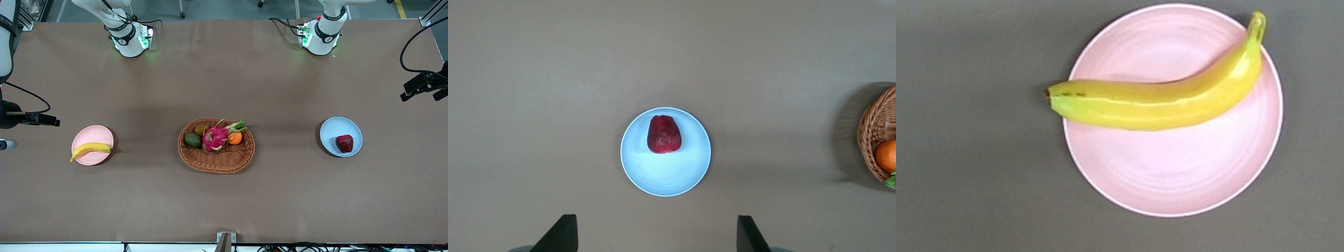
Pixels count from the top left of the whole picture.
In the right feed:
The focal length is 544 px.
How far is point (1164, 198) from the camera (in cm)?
52.5
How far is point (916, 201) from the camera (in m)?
0.55
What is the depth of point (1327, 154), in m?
0.53
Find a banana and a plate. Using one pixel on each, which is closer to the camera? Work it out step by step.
Banana: at (1165, 97), depth ≈ 46.7 cm
Plate: at (1173, 177), depth ≈ 52.1 cm
Depths: 46.7 < 52.1
Closer to the camera: banana
